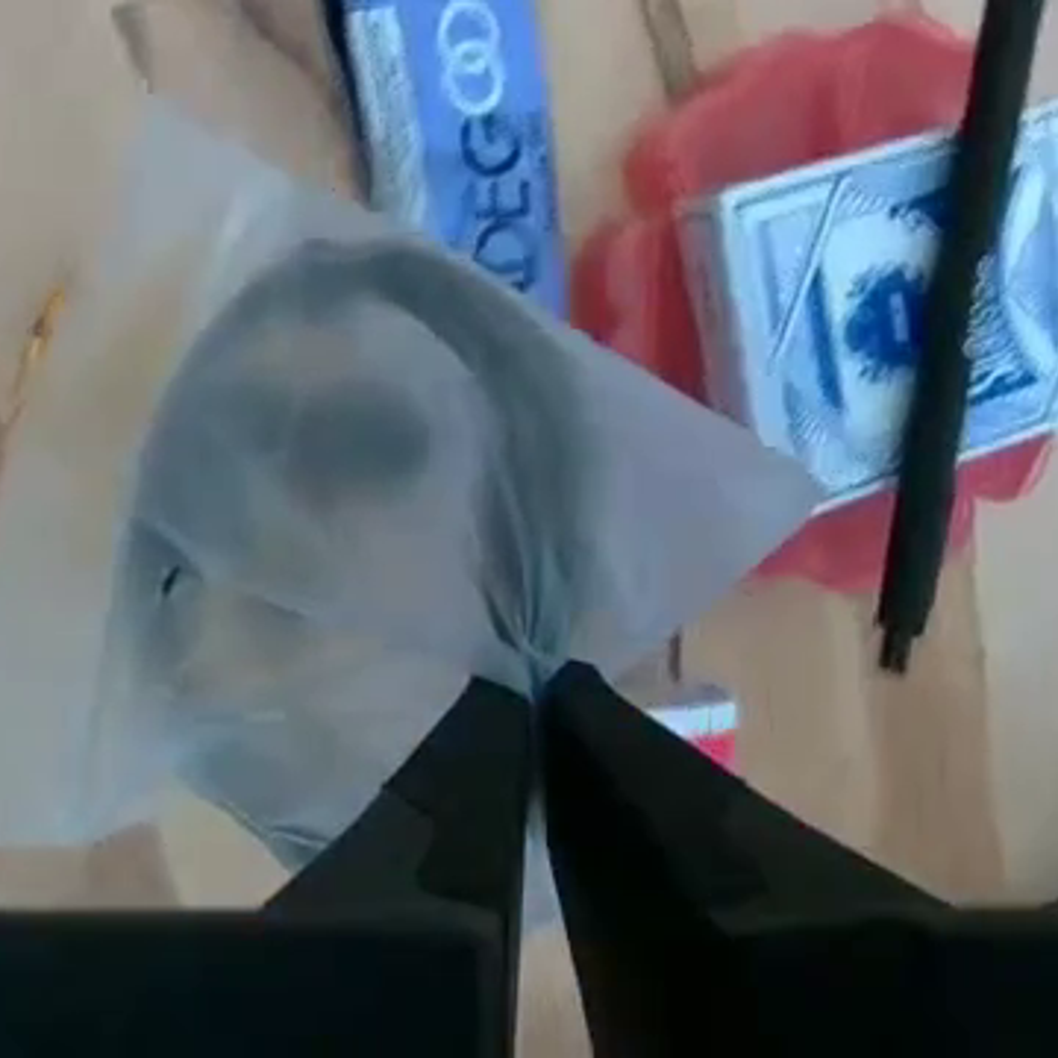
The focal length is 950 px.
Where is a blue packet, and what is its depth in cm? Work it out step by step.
Pixel: (439, 57)
Endpoints: (369, 167), (550, 146)
Size in the image = √((550 - 369)² + (167 - 146)²) = 182 px
Physical size ≈ 3.8 cm
Distance = focal length · physical size / size in the image = 950 · 3.8 / 182 = 19.8 cm
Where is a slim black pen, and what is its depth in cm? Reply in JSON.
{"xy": [968, 204], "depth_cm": 18.0}
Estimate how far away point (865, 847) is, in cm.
27.1
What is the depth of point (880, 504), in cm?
21.2
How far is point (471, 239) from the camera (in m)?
0.191
